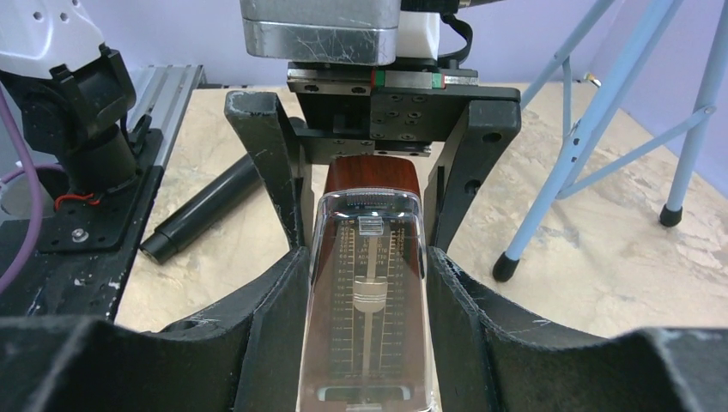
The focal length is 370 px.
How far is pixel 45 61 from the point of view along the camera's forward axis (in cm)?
28.2

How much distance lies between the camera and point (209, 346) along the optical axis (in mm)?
53

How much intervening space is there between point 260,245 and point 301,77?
0.837 feet

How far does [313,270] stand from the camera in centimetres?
13.9

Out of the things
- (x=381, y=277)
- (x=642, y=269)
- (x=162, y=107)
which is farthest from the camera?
(x=162, y=107)

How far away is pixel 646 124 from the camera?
1.958ft

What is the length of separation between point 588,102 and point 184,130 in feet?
2.130

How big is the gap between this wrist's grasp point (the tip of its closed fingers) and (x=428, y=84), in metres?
0.080

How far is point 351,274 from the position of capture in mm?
137

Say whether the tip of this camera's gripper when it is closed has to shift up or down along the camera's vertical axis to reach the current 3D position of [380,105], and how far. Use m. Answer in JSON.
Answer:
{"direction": "up", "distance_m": 0.071}

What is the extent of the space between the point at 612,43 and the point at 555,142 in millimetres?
308

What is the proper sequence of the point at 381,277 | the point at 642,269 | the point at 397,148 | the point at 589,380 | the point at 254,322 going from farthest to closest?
the point at 642,269
the point at 397,148
the point at 381,277
the point at 254,322
the point at 589,380

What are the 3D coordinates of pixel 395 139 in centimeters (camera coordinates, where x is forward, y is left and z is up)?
(18.9, -1.2, 3.6)

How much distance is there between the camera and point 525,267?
0.379m

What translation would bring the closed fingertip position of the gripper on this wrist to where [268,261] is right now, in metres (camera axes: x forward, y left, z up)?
(0.217, 0.099, -0.023)

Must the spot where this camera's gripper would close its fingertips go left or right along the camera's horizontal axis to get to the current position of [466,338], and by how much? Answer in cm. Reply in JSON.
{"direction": "right", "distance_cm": 2.3}

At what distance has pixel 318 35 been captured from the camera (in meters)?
0.096

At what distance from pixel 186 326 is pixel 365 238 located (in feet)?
0.236

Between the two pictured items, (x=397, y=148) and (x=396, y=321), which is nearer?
(x=396, y=321)

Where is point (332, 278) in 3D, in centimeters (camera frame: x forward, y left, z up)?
(13.7, 1.4, -2.5)

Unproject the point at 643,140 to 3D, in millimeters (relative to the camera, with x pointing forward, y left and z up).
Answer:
(566, -418, 108)

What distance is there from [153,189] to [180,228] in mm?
101

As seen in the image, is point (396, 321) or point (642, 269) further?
point (642, 269)

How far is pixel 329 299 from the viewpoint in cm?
13.8

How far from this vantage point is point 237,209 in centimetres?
41.0

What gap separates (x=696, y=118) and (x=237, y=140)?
1.646 feet

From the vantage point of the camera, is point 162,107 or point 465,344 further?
point 162,107
